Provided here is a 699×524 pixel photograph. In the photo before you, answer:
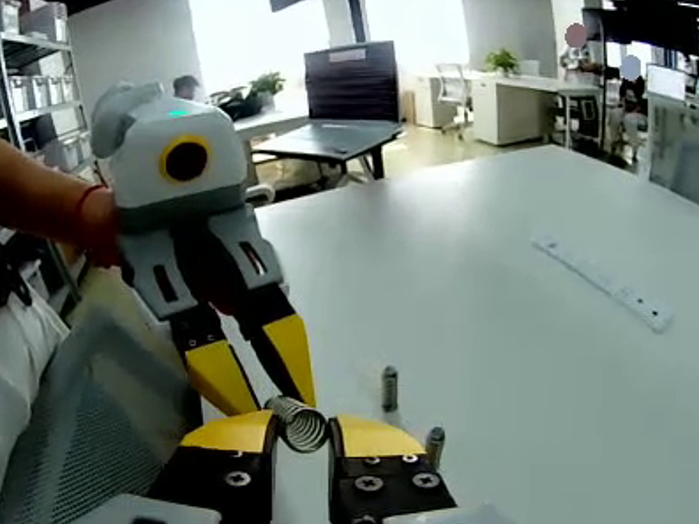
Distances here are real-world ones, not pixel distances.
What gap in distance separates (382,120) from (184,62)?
3574 millimetres

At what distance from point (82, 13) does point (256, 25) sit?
2.096 metres

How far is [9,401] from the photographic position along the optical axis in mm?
147

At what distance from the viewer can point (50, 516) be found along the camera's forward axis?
149 millimetres

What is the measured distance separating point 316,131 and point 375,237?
515 mm

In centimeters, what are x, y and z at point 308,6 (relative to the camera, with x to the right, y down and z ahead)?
(-38.3, -298.9, 363.4)

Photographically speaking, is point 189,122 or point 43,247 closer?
point 189,122

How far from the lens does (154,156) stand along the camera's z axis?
160 millimetres

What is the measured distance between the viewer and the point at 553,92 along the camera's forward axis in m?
3.012

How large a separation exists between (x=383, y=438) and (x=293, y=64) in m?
4.485

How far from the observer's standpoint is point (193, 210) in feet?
0.640

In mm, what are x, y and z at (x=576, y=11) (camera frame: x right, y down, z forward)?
(3543, -3508, 3845)

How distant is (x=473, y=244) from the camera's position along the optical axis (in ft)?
2.052

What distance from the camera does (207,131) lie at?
170 millimetres

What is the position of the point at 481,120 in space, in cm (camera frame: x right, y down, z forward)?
(148.4, -149.9, 372.8)

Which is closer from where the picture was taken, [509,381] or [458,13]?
[509,381]

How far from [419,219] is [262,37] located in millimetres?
3944

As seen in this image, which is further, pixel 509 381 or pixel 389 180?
pixel 389 180

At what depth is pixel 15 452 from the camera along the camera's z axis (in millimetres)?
155

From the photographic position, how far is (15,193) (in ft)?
0.722

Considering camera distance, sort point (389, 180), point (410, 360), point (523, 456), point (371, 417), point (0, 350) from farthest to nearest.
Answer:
point (389, 180) → point (410, 360) → point (371, 417) → point (523, 456) → point (0, 350)

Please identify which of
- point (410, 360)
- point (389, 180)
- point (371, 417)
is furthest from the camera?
point (389, 180)

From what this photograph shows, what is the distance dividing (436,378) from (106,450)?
0.335m
